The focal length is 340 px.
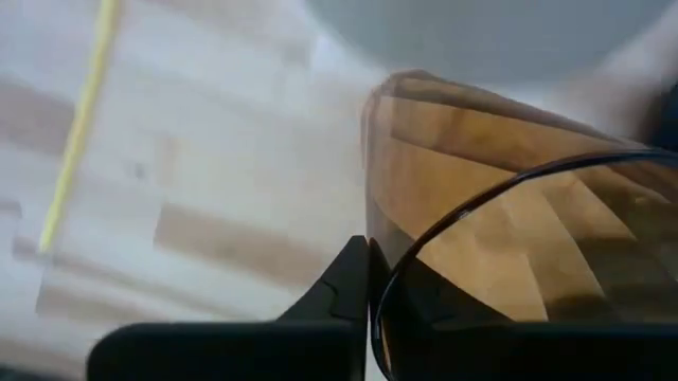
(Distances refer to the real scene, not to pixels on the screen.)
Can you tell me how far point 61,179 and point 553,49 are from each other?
39.4 centimetres

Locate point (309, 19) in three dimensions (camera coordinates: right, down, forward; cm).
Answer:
(-2.1, -12.6, 25.2)

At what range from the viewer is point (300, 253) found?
28.9 centimetres

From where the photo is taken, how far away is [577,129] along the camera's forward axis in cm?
27.6

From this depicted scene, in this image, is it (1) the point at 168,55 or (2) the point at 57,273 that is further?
(2) the point at 57,273

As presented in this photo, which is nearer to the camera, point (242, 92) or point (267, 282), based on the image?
point (242, 92)

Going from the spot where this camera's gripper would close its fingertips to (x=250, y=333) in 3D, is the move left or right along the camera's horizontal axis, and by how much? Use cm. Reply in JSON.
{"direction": "left", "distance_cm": 2.0}

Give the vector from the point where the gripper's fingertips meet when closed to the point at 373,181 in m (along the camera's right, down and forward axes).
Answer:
(0.017, -0.027, 0.168)

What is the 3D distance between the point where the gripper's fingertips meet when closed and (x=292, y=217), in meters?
0.180

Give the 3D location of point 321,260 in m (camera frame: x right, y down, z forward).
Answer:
(-0.015, 0.058, 0.291)

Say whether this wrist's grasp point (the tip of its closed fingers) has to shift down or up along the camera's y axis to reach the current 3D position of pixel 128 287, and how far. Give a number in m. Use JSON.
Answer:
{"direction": "down", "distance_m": 0.061}

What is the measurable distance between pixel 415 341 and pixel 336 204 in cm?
21.7

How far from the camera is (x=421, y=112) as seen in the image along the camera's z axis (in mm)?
267

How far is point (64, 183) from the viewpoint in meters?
0.268

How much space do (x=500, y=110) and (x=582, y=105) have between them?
69 millimetres

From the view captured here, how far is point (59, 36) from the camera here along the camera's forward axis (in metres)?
0.246

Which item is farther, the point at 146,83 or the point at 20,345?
the point at 20,345

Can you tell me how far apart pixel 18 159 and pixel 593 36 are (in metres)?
0.451

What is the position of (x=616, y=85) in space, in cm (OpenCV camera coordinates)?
(22.1, -8.5, 27.3)

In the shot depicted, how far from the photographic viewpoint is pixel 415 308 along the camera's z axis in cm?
6.5

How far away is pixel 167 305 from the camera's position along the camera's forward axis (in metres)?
0.293

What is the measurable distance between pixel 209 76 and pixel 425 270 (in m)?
0.236

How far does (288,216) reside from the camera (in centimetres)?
28.2

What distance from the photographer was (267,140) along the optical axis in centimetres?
26.8
